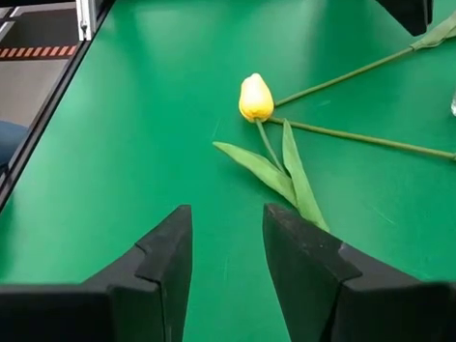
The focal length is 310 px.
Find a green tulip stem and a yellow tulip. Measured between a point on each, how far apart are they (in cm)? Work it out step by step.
Green tulip stem: pixel (258, 121), depth ≈ 29.3 cm
Yellow tulip: pixel (255, 96), depth ≈ 28.7 cm
Offset in the image plane ≈ 2.3 cm
Depth offset = 29.3 − 28.7 = 0.6 cm
Straight-line distance = √(offset in the image plane² + depth offset²) = √(2.3² + 0.6²) = 2.4 cm
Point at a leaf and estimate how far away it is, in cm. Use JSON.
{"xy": [305, 198], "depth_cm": 24.8}
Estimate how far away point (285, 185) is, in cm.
25.4
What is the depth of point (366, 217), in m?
0.243
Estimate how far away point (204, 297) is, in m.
0.234
